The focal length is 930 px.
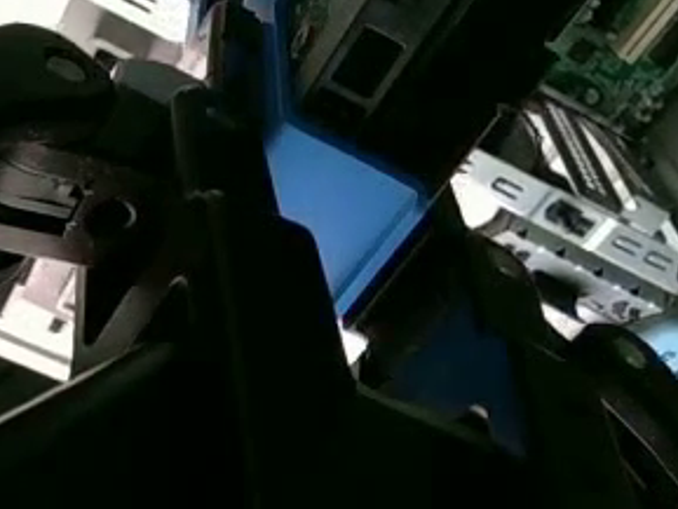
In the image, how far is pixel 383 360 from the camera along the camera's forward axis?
13.3 centimetres

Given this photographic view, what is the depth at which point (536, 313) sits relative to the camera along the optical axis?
0.125 metres

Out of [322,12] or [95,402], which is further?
[322,12]

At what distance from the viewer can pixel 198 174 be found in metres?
0.103

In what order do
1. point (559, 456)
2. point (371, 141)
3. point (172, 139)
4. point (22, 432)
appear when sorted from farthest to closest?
point (371, 141) → point (172, 139) → point (559, 456) → point (22, 432)

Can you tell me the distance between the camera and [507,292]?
0.126 metres

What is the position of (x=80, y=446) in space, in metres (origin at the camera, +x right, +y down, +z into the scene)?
(-0.020, 0.015, 0.073)

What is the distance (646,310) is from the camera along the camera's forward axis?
433mm

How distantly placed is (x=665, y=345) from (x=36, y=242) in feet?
1.720

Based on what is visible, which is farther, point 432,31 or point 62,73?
point 432,31

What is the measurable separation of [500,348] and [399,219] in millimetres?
32

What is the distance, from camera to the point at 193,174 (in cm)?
10.3

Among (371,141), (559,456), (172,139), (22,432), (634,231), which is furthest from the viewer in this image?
(634,231)

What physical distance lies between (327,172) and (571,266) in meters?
0.302

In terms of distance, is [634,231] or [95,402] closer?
[95,402]

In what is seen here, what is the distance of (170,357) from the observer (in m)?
0.086

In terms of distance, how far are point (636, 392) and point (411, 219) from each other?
0.121ft

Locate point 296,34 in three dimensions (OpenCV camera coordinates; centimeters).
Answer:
(-0.7, -3.6, 14.9)

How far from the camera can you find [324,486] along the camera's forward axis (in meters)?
0.073

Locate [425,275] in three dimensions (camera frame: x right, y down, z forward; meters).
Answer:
(0.012, 0.003, 0.136)

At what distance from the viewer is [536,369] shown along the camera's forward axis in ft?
0.341

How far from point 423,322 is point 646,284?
317mm

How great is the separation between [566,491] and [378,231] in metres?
0.056
